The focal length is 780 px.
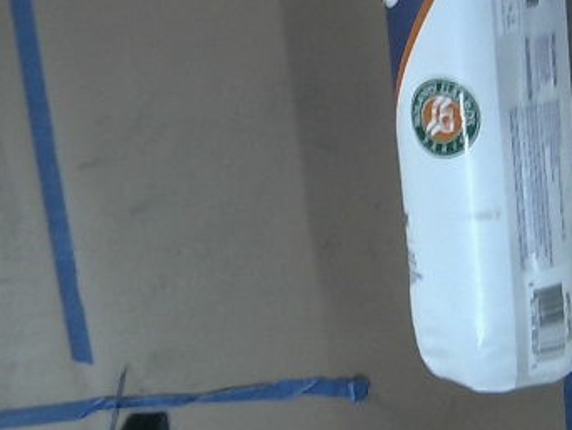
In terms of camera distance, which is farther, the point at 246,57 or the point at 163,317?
the point at 163,317

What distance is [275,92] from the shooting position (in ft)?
1.173

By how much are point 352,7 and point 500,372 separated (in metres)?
0.171

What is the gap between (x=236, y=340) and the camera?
38.9 centimetres

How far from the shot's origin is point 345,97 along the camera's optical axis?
14.06 inches

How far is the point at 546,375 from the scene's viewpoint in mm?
316

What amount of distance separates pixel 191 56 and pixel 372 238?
0.396ft

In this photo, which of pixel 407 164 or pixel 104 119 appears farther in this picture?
pixel 104 119

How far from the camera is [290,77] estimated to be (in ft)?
1.167

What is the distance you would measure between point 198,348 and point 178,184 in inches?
3.23

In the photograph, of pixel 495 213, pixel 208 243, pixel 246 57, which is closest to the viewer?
pixel 495 213

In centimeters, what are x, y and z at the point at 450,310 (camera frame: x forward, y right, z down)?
(31.6, 6.7, 3.9)

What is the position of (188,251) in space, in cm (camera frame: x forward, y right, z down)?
(37.8, -4.6, 1.7)

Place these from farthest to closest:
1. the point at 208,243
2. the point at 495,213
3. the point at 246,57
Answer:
1. the point at 208,243
2. the point at 246,57
3. the point at 495,213

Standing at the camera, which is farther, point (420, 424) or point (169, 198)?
point (420, 424)

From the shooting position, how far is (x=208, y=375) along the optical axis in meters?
0.394

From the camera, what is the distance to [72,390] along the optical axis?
398 millimetres

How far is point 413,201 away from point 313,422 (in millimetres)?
140

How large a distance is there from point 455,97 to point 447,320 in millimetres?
92

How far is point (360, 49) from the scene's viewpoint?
0.351 meters

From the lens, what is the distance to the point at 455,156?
11.63 inches

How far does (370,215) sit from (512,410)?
0.124 m

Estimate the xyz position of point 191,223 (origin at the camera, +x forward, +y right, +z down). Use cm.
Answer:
(37.5, -4.5, 0.4)
